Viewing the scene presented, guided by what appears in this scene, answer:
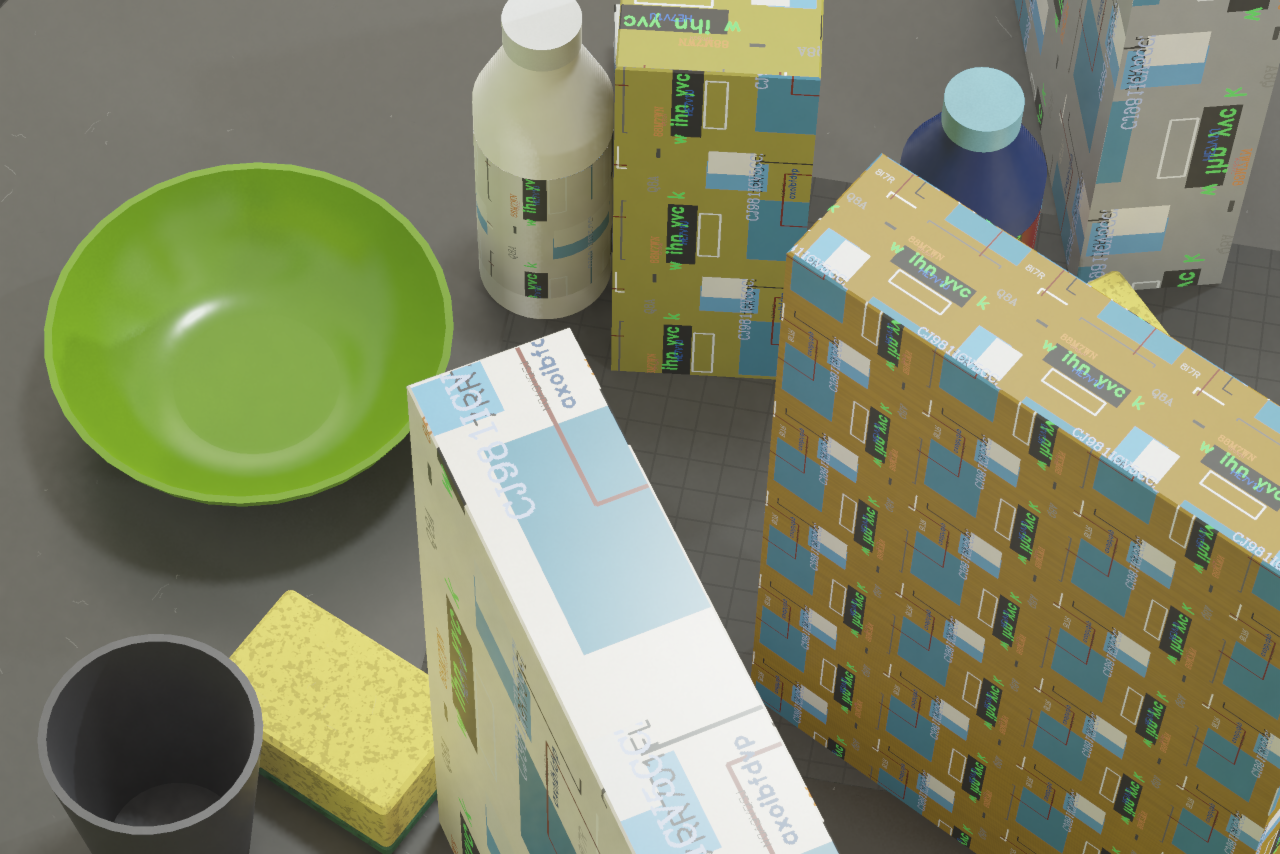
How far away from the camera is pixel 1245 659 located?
3.673ft

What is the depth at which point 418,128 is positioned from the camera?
1.521 m

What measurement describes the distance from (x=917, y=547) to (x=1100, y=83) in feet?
0.860

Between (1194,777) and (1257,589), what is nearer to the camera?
(1257,589)

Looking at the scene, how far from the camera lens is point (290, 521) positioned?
1.420 meters

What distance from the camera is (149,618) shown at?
4.579 feet

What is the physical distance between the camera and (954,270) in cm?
112.8

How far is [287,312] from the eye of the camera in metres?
1.466

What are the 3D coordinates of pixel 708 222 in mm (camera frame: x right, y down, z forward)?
(26, -77, 1366)

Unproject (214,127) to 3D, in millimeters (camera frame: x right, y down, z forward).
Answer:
(-178, -125, 1520)

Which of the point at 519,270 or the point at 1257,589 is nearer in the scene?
the point at 1257,589

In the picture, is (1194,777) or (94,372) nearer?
(1194,777)

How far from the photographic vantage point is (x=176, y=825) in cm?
124.8

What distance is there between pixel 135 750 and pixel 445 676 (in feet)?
0.552

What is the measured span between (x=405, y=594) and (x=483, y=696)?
0.247m

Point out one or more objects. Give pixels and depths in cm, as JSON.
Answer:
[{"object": "sponge", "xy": [341, 721], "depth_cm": 133.2}, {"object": "box", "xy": [710, 179], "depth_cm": 134.3}]

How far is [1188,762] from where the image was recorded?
1190mm

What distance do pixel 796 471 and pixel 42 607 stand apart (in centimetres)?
33.4
